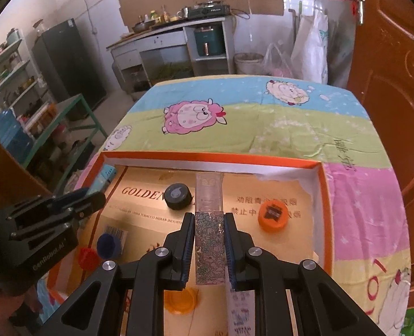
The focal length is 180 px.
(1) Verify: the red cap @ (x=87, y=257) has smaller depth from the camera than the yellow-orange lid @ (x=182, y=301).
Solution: No
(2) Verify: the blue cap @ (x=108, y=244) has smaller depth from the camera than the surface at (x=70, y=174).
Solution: Yes
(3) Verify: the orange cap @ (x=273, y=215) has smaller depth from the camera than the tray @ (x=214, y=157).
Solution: Yes
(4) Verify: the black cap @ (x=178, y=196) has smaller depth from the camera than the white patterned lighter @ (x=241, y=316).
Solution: No
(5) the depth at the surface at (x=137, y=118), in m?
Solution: 0.342 meters
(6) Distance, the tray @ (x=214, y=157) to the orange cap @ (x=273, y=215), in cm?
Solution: 8.8 centimeters
